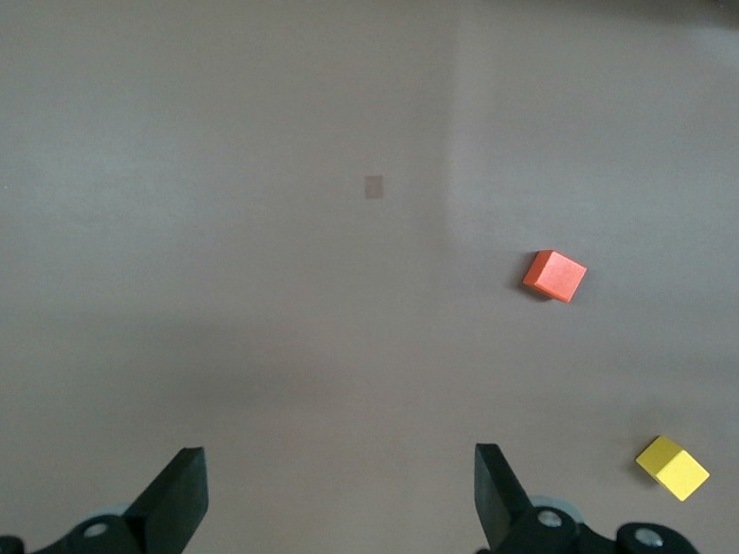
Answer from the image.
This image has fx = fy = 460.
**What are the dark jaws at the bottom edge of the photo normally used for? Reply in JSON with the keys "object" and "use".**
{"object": "gripper jaws", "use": "grasping and holding objects"}

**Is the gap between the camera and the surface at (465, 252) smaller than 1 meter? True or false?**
True

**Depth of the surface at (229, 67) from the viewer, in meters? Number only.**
0.588

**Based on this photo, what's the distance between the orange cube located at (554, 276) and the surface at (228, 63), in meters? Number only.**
0.495

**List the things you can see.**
A red-orange block, a yellow block, a small darker square mark on the grey surface, and two dark gripper jaws.

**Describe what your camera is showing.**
A red-orange block and a yellow block lie on a plain grey surface, with the two dark jaws of your gripper reaching in from the bottom edge.

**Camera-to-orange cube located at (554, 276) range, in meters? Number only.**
0.558

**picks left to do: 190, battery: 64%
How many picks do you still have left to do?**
You have 190 picks left to do.

